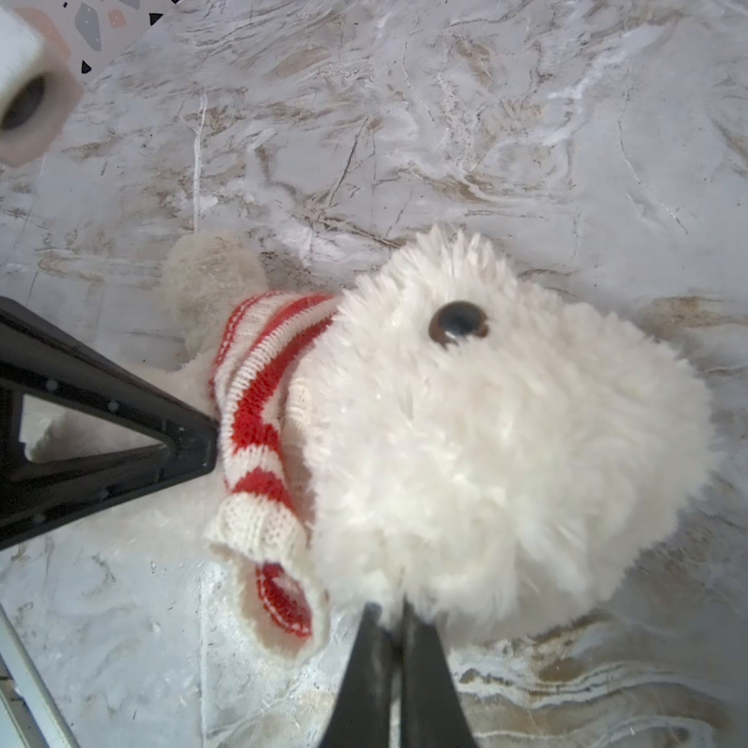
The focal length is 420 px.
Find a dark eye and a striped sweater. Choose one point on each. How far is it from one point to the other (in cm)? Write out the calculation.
Dark eye: at (462, 320), depth ≈ 10.3 cm
Striped sweater: at (275, 325), depth ≈ 15.0 cm
Gap across the image ≈ 5.9 cm
Depth gap = 15.0 − 10.3 = 4.7 cm
Straight-line distance = √(gap across the image² + depth gap²) = √(5.9² + 4.7²) = 7.5 cm
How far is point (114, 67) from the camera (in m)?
0.461
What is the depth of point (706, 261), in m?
0.258
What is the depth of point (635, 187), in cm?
28.6
